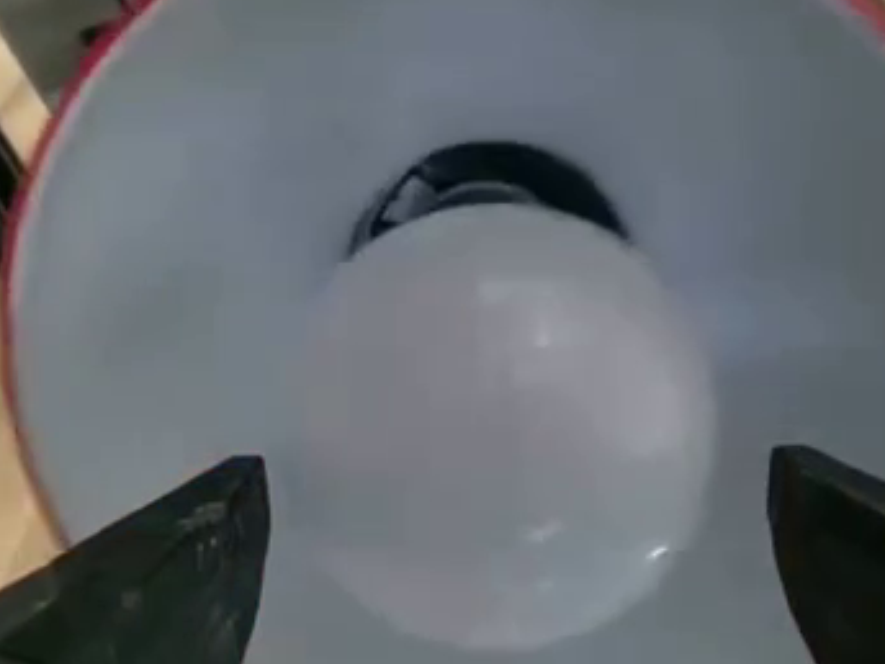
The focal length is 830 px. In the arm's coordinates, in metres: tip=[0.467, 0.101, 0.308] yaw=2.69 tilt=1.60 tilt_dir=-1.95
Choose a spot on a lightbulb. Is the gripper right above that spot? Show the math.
Lightbulb: at (492, 449)
Where the gripper would land: left of the image
Offset right in the image ≈ 0.005 m
Offset up in the image ≈ 0.029 m
Image right, in the arm's axes = (cos(yaw), sin(yaw)) = (cos(2.69), sin(2.69)) = (-0.900, 0.436)
Image up, in the arm's axes = (-sin(yaw), cos(yaw)) = (-0.436, -0.900)
Move = offset right · image right + offset up · image up = 0.005 · (-0.900, 0.436) + 0.029 · (-0.436, -0.900) = (-0.017, -0.024) m
Goal = tip + move = (0.467, 0.101) + (-0.017, -0.024) = (0.450, 0.077) m
Length of the move = √((-0.017)² + (-0.024)²) = 0.029 m
Lined up (within 0.02 m)? 0.029 ≥ 0.02, so no
